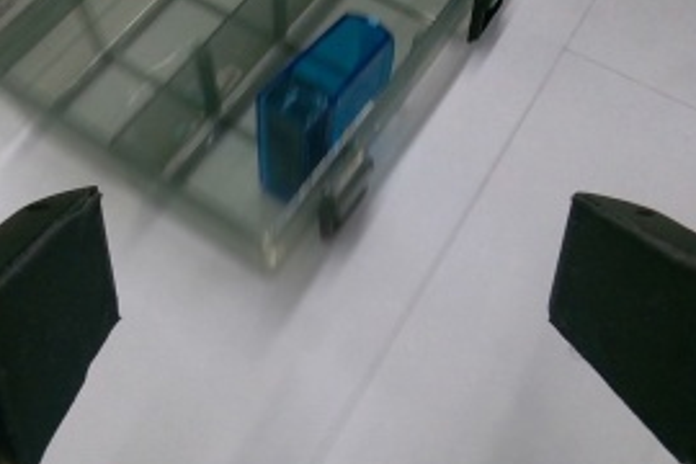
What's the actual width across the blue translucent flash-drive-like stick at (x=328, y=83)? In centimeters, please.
About 2.8 cm.
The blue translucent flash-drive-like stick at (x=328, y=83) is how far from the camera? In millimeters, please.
Close to 180 mm.
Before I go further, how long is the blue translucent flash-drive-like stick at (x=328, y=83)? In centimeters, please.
It measures roughly 6.2 cm.
